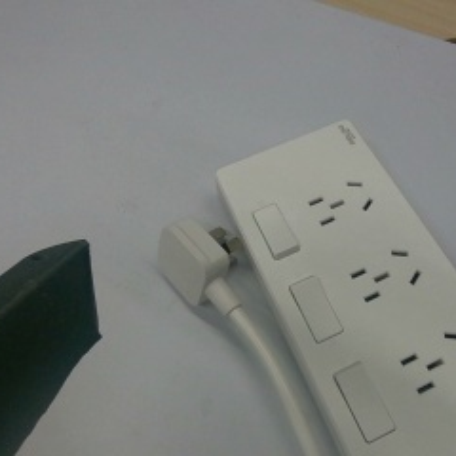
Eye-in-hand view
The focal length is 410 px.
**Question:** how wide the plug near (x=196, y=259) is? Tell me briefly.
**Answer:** 1.5 inches or so.

